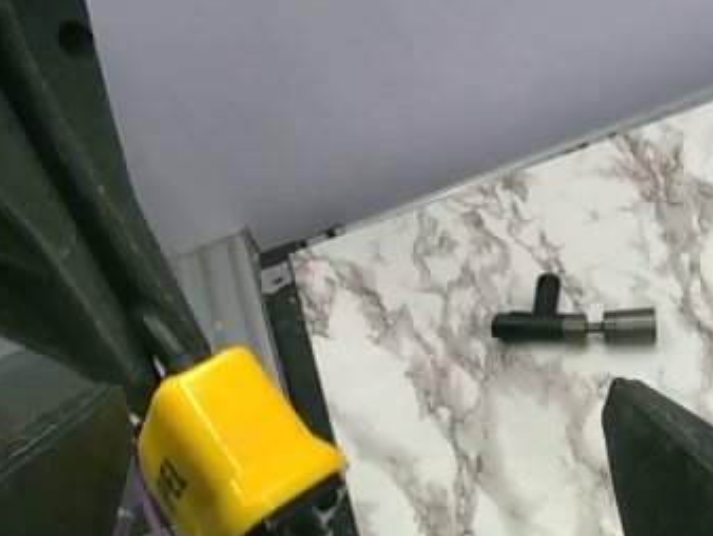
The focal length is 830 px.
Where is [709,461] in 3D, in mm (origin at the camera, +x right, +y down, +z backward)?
(43, 24, -98)

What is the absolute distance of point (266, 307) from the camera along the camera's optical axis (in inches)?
30.96

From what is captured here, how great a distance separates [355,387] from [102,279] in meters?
0.525

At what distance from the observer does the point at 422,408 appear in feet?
2.167

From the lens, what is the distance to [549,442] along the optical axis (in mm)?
611

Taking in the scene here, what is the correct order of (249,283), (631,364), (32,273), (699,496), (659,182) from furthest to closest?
(249,283)
(659,182)
(631,364)
(32,273)
(699,496)

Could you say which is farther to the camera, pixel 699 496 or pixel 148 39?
pixel 148 39

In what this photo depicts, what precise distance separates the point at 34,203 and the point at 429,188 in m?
0.701

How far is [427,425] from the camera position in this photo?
64.9 centimetres

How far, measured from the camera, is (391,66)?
746mm

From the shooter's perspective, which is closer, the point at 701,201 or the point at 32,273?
the point at 32,273

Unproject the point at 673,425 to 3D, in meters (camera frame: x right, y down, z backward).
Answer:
(0.045, 0.022, -0.113)

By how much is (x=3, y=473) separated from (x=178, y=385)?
5.9cm

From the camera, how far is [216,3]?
0.667 metres

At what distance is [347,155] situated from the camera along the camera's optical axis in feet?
2.637

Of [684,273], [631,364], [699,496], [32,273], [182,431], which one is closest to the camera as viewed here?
[699,496]

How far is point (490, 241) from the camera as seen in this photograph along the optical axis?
754 millimetres

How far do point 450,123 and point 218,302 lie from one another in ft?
0.926

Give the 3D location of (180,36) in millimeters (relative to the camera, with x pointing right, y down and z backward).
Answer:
(-141, -186, -680)

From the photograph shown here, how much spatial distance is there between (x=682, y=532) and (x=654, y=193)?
2.238ft

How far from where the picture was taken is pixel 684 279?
670 mm

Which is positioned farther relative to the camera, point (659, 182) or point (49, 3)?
point (659, 182)

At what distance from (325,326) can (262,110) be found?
0.655ft
